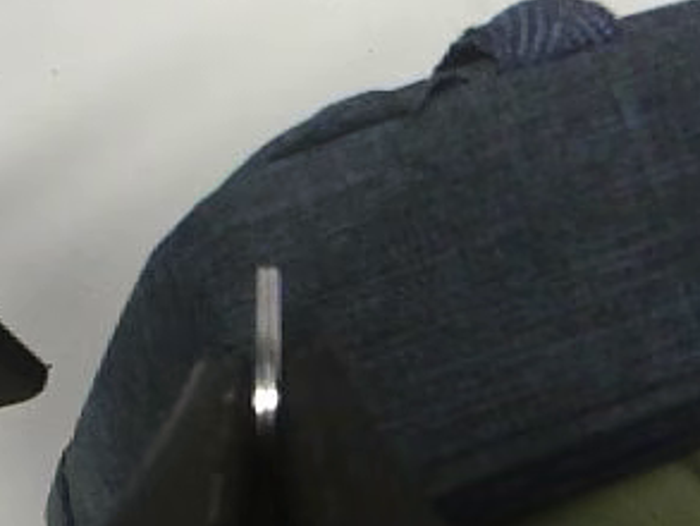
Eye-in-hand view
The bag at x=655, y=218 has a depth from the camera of 15 centimetres.
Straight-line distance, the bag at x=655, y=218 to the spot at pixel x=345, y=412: 6 centimetres.
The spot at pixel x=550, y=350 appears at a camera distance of 15 centimetres.
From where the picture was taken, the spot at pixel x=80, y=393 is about 32 centimetres away.
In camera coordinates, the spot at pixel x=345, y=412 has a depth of 11 centimetres.
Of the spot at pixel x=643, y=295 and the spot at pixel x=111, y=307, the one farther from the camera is the spot at pixel x=111, y=307.
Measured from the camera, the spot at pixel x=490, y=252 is 15 centimetres away.
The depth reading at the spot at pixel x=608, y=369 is 15 centimetres.
